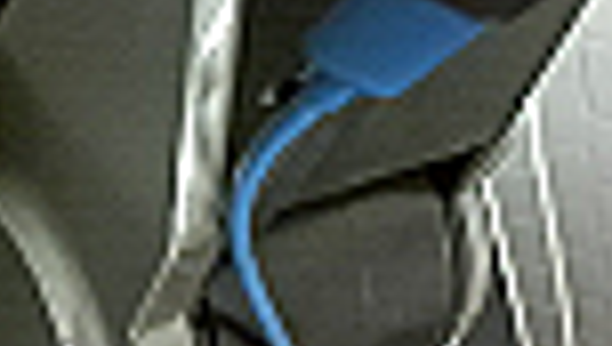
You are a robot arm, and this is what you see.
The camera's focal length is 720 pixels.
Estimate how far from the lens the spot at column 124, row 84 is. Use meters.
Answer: 0.140m
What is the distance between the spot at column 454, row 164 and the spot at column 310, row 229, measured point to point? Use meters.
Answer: 0.072m
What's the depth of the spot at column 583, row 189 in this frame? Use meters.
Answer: 1.355m
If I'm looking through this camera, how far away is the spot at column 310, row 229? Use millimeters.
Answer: 194mm
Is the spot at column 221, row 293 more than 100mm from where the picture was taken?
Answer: yes
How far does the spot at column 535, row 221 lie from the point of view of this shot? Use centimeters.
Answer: 149.4cm
